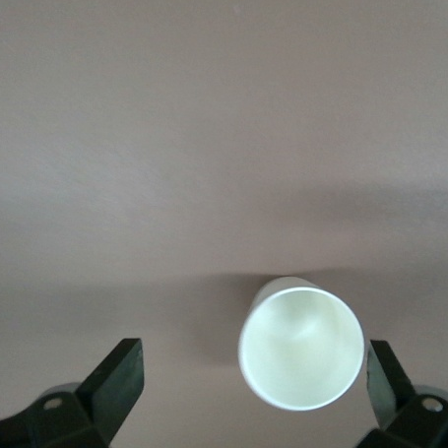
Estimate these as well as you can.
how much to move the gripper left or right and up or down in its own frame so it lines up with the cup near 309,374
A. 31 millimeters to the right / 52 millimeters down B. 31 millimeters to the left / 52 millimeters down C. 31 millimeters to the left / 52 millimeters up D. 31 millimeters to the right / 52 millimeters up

A

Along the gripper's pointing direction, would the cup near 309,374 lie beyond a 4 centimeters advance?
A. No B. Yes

B

